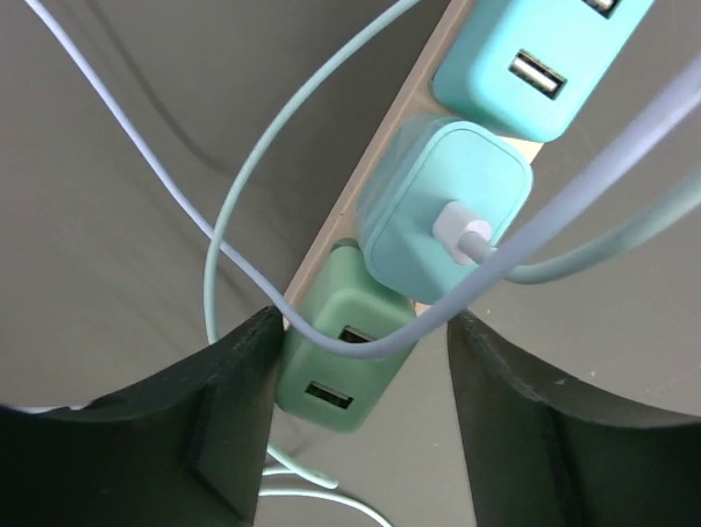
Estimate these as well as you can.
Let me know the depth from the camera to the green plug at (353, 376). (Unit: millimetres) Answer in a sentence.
The distance from the camera to the green plug at (353, 376) is 116 mm.
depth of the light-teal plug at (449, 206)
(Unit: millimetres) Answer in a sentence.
The distance from the camera to the light-teal plug at (449, 206) is 96 mm.
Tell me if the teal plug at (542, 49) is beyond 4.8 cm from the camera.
Yes
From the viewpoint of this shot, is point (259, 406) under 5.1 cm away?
No
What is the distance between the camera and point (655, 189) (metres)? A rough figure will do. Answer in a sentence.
Point (655, 189) is at a depth of 0.18 m.
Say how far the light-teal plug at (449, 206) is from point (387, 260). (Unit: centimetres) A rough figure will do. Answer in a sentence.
Going straight from the light-teal plug at (449, 206) to point (387, 260) covers 2 cm.
